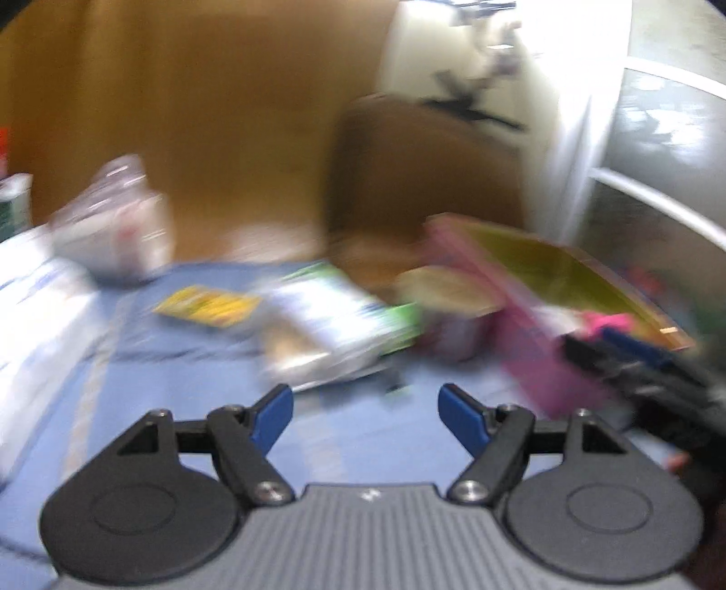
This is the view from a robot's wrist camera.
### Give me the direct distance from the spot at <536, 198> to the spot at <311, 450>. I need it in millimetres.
approx 686 mm

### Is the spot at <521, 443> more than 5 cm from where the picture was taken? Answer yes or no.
Yes

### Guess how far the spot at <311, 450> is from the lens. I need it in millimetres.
I'd say 187 mm.

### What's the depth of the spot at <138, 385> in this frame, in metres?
Looks like 0.189 m.

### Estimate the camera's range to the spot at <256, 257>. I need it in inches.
16.2 in, roughly.

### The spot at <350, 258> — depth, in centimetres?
I'd estimate 44.8 cm.

